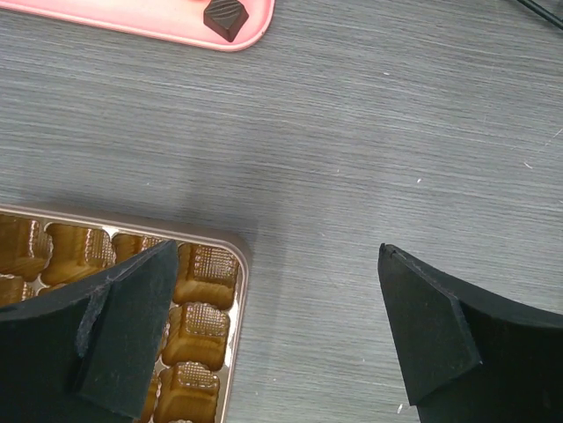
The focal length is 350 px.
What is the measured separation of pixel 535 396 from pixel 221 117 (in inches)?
9.99

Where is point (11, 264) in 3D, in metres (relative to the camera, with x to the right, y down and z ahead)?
(-0.173, 0.034, 0.217)

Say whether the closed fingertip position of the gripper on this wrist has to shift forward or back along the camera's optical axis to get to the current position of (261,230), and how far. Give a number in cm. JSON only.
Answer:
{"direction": "forward", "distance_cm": 12.8}

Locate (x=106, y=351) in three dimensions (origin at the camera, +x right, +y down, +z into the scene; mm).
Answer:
(-47, 37, 90)

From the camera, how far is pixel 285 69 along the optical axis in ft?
0.895

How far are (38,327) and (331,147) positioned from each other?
0.241m

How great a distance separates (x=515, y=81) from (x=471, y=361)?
0.293 m

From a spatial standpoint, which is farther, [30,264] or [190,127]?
[190,127]

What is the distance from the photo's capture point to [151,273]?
121 millimetres

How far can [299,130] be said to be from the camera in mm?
276

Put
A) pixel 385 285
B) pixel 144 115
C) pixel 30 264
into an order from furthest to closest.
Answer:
1. pixel 144 115
2. pixel 30 264
3. pixel 385 285

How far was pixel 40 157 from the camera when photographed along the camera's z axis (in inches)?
10.45

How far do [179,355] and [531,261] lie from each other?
0.300m

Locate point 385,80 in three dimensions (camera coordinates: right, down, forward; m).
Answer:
(0.083, -0.106, 0.278)

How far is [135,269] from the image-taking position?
109 mm

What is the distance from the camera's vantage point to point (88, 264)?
249mm

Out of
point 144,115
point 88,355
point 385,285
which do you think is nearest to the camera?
point 88,355

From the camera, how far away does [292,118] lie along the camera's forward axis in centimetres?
27.5

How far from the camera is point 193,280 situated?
0.265m

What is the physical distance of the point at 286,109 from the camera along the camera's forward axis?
0.274m

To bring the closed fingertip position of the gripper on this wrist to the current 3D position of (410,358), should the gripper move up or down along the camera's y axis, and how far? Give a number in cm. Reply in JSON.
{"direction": "down", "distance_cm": 3.1}

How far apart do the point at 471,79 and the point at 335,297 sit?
212 millimetres

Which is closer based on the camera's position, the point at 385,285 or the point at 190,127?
the point at 385,285

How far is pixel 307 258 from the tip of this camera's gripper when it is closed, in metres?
0.135

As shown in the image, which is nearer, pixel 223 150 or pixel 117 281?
pixel 117 281

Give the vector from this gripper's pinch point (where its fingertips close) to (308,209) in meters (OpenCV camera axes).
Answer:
(0.023, -0.019, 0.129)

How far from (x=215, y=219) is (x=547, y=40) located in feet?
1.023
